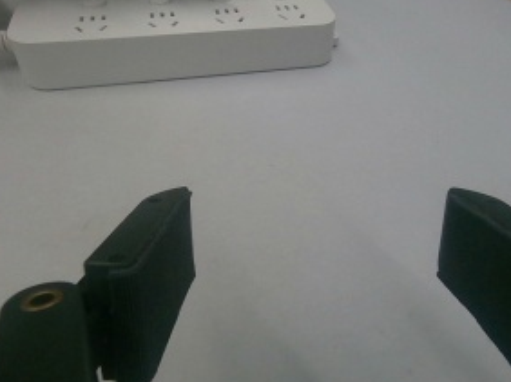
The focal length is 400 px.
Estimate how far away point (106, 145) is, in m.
0.209
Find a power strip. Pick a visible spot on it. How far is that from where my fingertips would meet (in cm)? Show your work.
Where the fingertips would meet: at (304, 211), depth ~ 11.2 cm
Power strip: at (171, 26), depth ~ 24.2 cm
Ahead = object depth - fingertip depth = 24.2 - 11.2 = 13.0 cm
Right of the fingertips ~ -7.2 cm
Down from the fingertips ~ -10.6 cm
Total distance = sqrt(ahead**2 + right**2 + down**2) = sqrt(13.0**2 + (-7.2)**2 + (-10.6)**2) = 18.3 cm
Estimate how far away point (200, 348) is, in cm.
14.0
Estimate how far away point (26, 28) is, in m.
0.230
